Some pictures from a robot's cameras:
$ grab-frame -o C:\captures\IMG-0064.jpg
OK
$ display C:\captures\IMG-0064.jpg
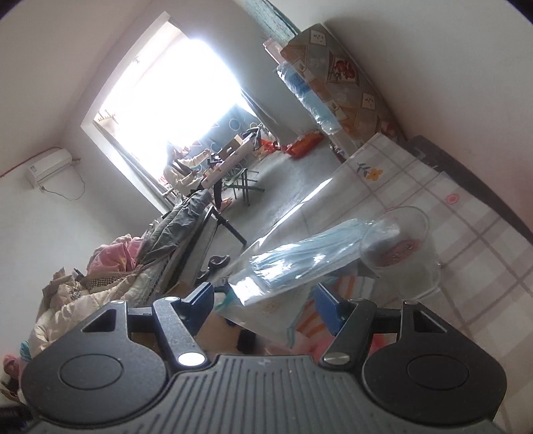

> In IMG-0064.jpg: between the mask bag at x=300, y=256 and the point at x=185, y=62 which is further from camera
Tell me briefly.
Probably the point at x=185, y=62.
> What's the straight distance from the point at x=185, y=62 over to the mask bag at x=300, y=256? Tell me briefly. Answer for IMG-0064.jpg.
Close to 3.80 m.
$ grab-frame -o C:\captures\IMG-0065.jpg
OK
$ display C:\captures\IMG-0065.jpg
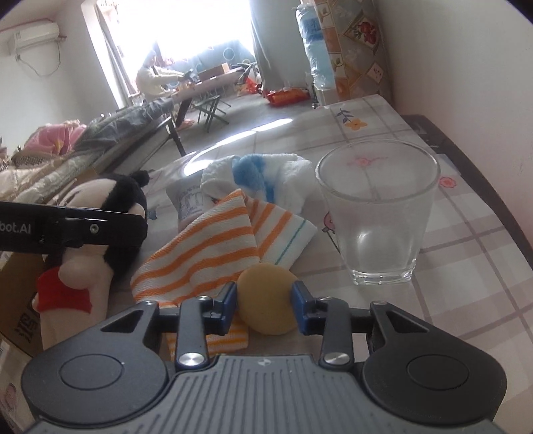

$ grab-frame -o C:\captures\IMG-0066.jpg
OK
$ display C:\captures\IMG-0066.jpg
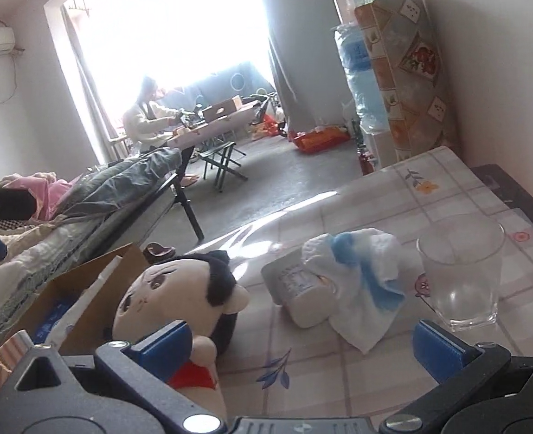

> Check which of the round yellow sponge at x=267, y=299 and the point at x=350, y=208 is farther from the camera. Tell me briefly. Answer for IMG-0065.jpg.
I think the round yellow sponge at x=267, y=299.
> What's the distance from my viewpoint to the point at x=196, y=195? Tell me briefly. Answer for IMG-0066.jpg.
It's 2.65 m away.
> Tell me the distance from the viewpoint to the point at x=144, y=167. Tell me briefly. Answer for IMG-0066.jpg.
I'd estimate 1.38 m.
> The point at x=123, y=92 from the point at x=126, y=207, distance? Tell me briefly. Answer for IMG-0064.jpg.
Around 1.92 m.
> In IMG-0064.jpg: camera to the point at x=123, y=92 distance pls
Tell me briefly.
About 3.13 m.
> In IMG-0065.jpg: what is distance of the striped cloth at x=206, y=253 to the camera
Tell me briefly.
0.18 m or so.
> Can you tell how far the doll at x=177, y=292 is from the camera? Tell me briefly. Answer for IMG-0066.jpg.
It's roughly 0.30 m from the lens.
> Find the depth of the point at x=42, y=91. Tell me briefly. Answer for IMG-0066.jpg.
That's 2.79 m.
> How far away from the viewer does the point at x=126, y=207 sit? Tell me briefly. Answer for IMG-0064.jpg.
Estimated at 3.13 m.
